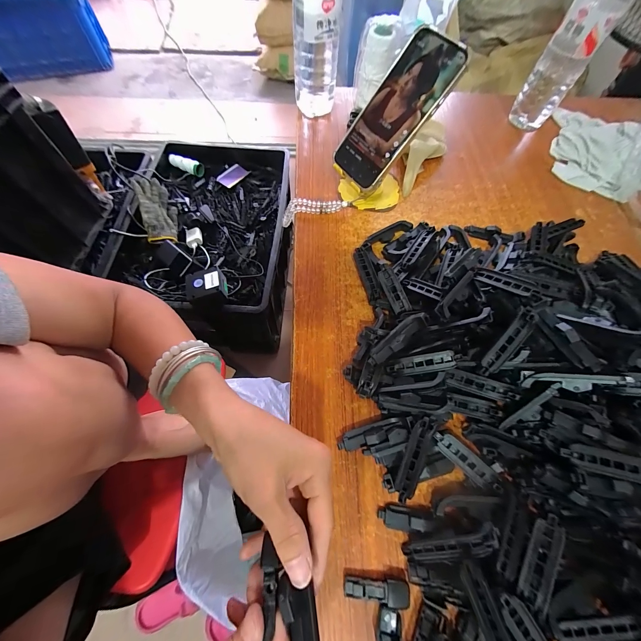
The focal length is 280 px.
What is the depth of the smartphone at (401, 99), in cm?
33.9
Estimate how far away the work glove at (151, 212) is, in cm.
76.7
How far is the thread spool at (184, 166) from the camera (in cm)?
88.9
